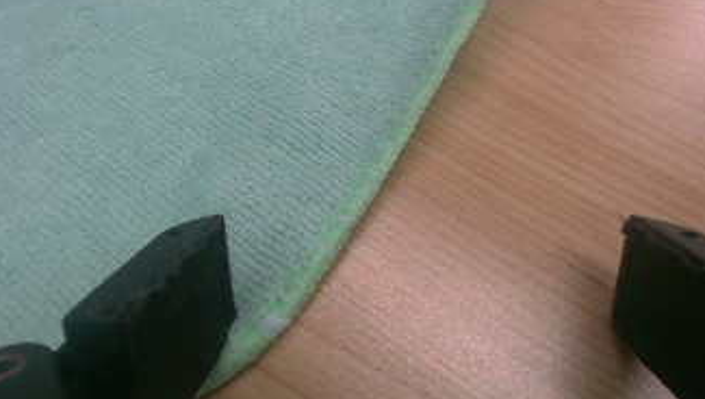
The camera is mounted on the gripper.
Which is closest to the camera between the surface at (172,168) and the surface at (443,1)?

the surface at (172,168)

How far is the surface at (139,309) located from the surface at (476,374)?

0.065 m

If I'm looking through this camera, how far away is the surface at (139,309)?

0.062 m

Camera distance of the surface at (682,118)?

0.118 m

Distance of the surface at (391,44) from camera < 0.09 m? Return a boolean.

false

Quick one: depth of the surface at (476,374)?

0.093 m

